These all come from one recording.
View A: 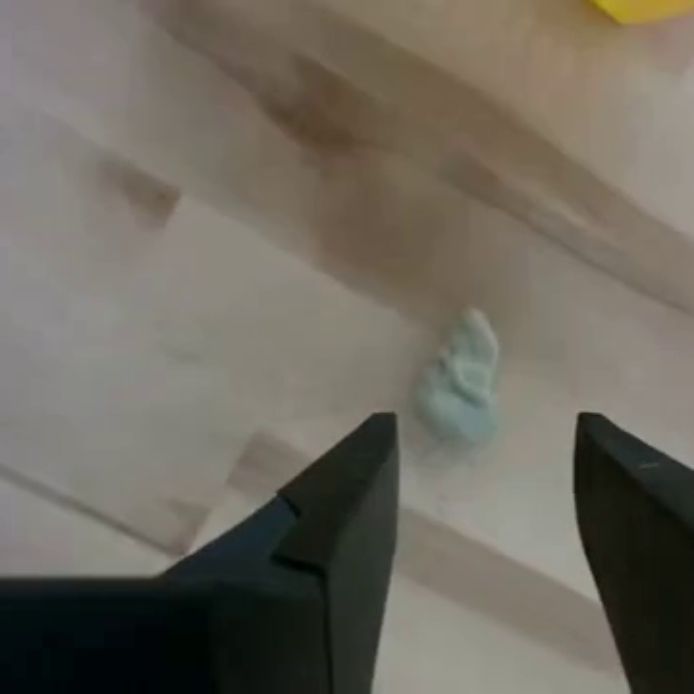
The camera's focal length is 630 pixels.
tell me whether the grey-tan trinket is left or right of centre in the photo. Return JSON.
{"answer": "right"}

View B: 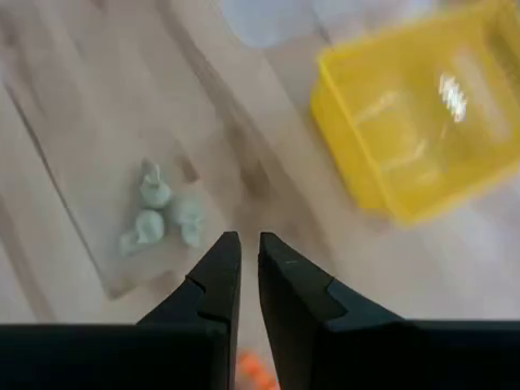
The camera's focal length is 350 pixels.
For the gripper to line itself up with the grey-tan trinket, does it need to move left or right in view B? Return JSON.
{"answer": "left"}

